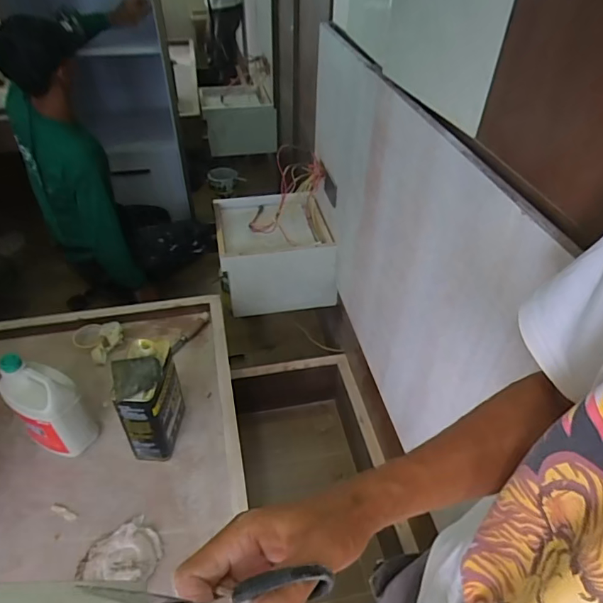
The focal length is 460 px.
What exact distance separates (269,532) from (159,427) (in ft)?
2.604

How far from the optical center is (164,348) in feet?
3.308

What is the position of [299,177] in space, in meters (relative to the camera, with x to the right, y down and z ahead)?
(-0.008, -0.407, 1.498)

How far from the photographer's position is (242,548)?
262mm

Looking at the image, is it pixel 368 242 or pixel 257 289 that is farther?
pixel 257 289

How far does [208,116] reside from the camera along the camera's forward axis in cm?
225.6

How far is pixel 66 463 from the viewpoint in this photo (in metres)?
1.068

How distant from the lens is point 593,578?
21.4 centimetres

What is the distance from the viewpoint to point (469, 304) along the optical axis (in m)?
0.700

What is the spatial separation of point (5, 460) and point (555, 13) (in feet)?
4.323

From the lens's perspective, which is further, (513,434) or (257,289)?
(257,289)

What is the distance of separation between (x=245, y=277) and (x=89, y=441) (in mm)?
643

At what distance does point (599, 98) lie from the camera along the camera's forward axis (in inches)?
19.14

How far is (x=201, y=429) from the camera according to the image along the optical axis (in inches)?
45.06

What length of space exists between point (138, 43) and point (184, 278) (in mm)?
1100

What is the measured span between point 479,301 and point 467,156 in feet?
0.717

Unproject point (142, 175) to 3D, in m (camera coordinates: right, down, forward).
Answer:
(-0.730, -0.580, 2.097)

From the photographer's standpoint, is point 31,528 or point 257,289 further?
point 257,289

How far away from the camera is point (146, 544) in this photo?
92.3 centimetres

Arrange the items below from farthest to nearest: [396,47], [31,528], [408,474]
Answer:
[31,528] > [396,47] > [408,474]

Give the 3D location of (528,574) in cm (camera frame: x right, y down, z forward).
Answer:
(14.6, 17.6, 29.4)

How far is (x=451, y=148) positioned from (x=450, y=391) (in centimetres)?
40.0

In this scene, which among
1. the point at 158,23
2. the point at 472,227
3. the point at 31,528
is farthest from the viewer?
the point at 158,23
